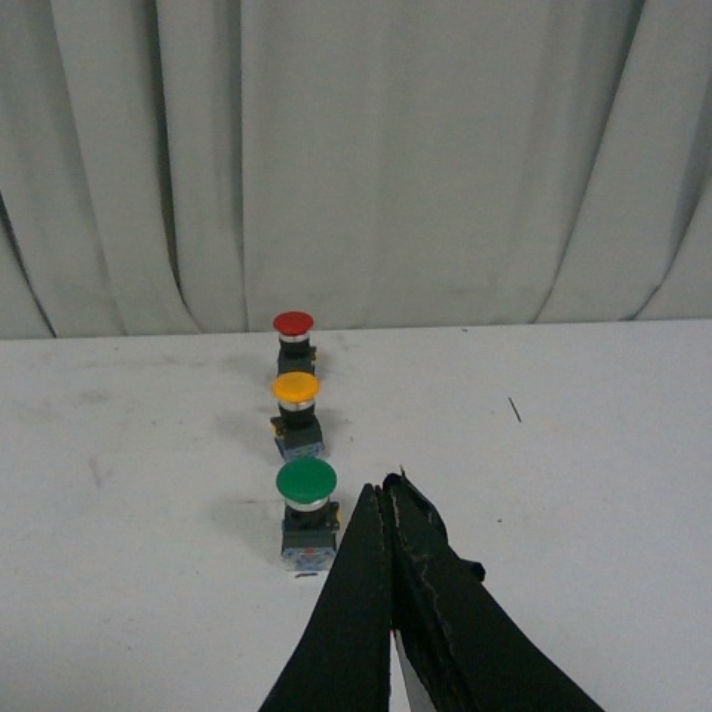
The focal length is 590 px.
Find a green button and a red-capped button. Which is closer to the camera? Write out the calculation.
Green button: at (304, 481), depth ≈ 36.1 cm
Red-capped button: at (291, 322), depth ≈ 55.1 cm
Comparison: 36.1 < 55.1
Closer to the camera: green button
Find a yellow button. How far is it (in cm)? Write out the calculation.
Position in the image: (295, 386)
Edges: (273, 387), (318, 387)
Span in the image = 318 - 273 = 45 px
True span ≈ 3.4 cm
Distance = focal length × true span / span in the image = 590 × 3.4 / 45 = 44.6 cm
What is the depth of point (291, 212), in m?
0.590
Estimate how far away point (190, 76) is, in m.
0.510
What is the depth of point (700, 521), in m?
0.430
